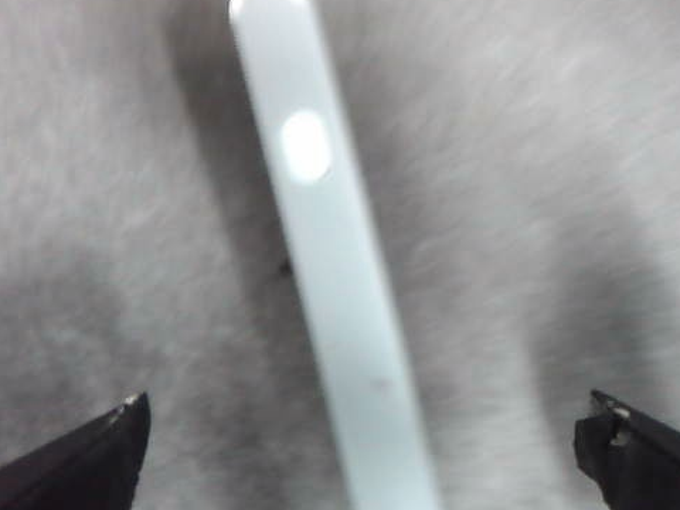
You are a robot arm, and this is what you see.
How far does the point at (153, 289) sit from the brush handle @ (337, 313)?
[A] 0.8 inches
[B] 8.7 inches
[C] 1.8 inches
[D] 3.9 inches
[C] 1.8 inches
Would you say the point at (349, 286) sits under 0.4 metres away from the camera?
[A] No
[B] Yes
[B] Yes
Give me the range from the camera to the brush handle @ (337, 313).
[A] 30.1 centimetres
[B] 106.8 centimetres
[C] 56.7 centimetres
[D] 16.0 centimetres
[D] 16.0 centimetres
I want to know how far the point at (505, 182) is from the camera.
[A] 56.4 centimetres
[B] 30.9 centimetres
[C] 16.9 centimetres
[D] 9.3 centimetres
[C] 16.9 centimetres
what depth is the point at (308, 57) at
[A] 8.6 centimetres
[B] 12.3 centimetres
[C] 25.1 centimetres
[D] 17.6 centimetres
[D] 17.6 centimetres
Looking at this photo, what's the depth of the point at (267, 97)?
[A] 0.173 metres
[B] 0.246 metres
[A] 0.173 metres
